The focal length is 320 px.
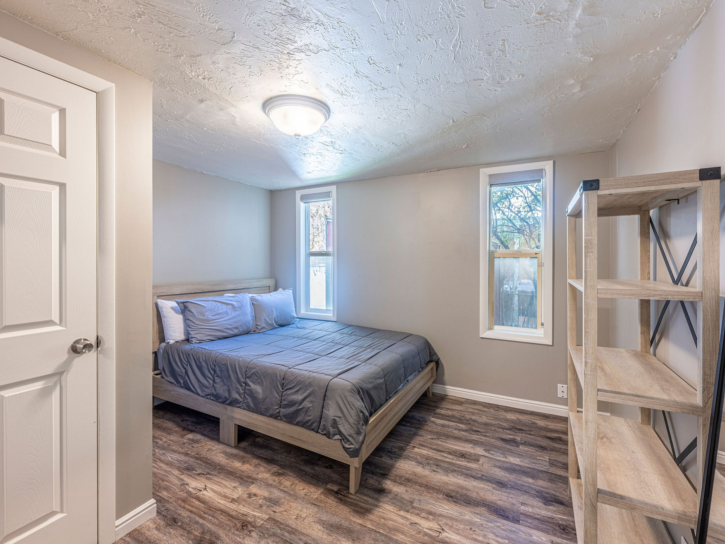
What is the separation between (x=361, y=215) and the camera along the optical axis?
3.83 meters

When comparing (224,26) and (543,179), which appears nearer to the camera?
(224,26)

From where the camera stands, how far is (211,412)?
2.55 metres

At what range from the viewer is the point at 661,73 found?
1.64 m

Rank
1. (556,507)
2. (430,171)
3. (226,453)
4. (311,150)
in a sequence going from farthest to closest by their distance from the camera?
(430,171) → (311,150) → (226,453) → (556,507)

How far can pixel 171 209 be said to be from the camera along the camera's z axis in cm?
327

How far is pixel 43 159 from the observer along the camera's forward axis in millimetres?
1348

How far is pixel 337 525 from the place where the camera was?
5.61ft

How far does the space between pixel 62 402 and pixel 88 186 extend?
3.24ft

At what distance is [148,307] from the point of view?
1.74 m

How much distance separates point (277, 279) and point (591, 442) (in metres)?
3.96

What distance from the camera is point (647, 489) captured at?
45.2 inches

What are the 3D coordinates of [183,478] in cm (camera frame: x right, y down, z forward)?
(-116, 134, 206)

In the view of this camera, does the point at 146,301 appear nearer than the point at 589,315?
No

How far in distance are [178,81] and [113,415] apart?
1.78 metres

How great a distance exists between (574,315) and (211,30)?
2.34 m

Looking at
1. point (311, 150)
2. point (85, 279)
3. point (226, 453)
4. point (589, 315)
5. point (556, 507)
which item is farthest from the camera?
point (311, 150)

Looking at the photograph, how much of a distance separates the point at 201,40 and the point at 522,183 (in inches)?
113

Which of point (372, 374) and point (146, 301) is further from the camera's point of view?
point (372, 374)

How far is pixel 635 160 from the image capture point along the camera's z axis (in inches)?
81.0

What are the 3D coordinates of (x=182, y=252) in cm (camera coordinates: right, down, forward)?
(-192, -20, 338)

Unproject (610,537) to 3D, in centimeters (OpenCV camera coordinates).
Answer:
(109, 117, 142)

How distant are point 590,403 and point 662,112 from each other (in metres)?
1.56
